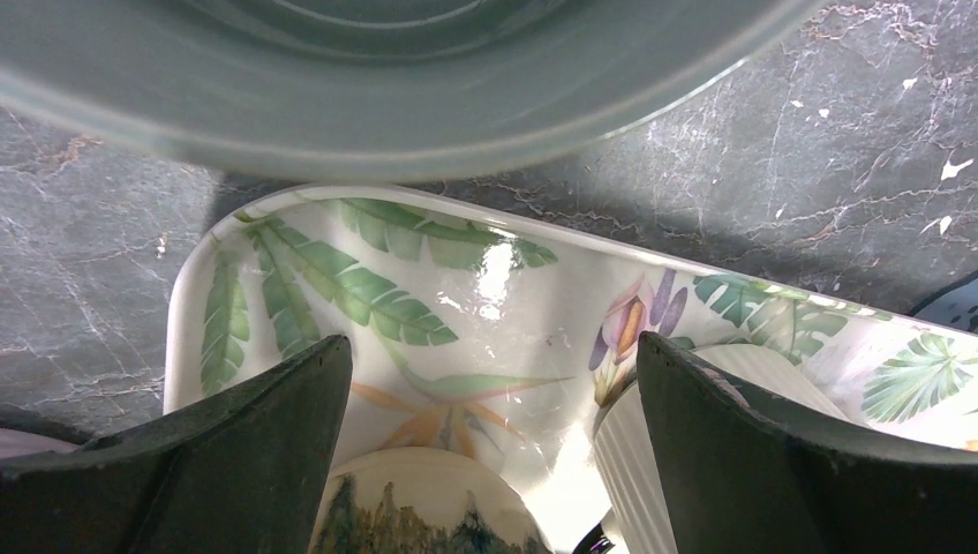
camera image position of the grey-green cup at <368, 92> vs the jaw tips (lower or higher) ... higher
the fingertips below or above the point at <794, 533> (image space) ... above
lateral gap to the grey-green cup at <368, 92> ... left 3 cm
